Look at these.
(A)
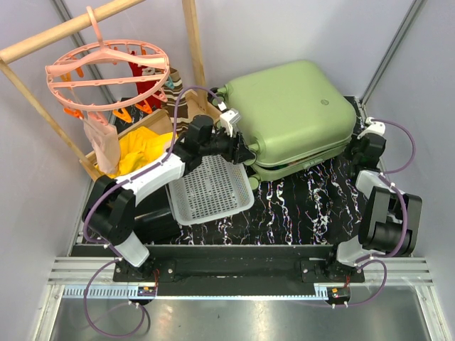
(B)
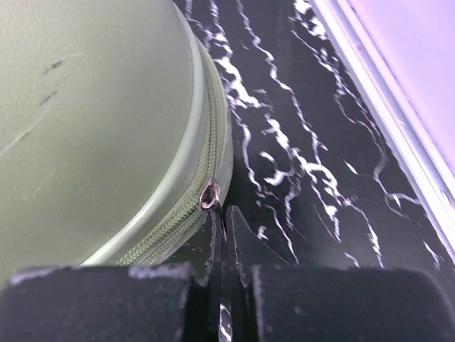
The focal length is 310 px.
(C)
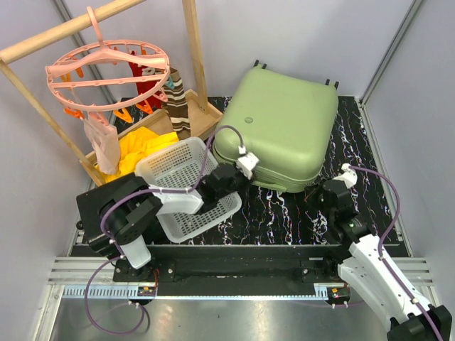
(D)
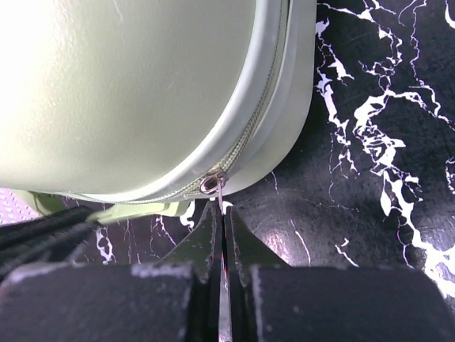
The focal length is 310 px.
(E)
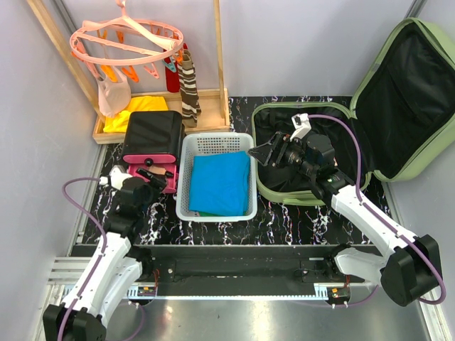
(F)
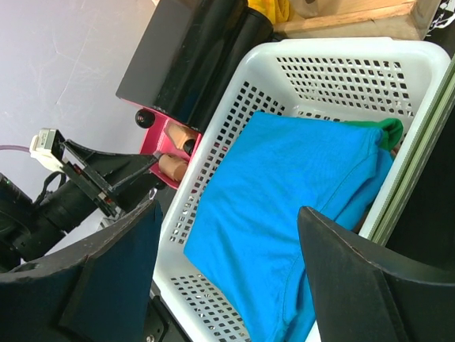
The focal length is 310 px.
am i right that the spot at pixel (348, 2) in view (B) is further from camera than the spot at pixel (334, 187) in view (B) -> Yep.
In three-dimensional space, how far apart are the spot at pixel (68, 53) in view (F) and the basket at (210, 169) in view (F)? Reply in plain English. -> ~0.459 metres
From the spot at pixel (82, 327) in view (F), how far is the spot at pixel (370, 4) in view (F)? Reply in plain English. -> 0.505 metres or so.
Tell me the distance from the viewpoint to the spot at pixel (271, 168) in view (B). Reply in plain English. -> Somewhere near 0.260 metres.
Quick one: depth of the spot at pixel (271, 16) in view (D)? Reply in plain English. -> The depth is 0.132 metres.
